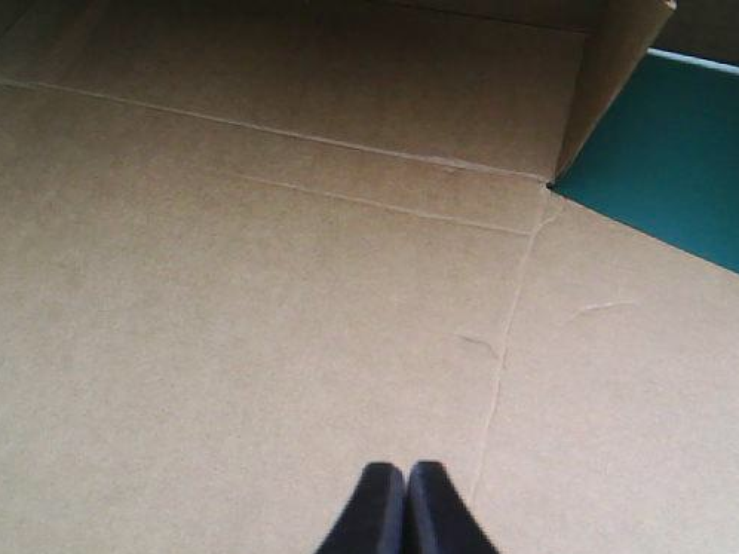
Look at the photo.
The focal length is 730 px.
right of the claw: the flat lid near (x=189, y=342)? (Y/N) Answer: N
How far must you still advance to be level with the flat lid near (x=189, y=342)? Use m. No need to be exact. Answer: Roughly 0.15 m ahead of the tips.
